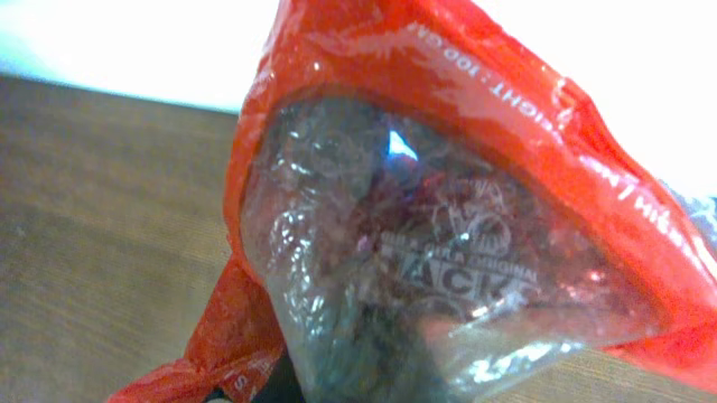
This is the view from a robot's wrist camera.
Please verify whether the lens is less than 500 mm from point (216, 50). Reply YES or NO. YES
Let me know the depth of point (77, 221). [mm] It's about 355 mm away.
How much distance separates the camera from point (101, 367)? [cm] Somewhere near 29.4 cm.
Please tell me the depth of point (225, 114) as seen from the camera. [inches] The depth is 14.7 in.
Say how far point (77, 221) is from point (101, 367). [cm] Looks like 14.7 cm.
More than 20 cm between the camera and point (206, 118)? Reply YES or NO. YES
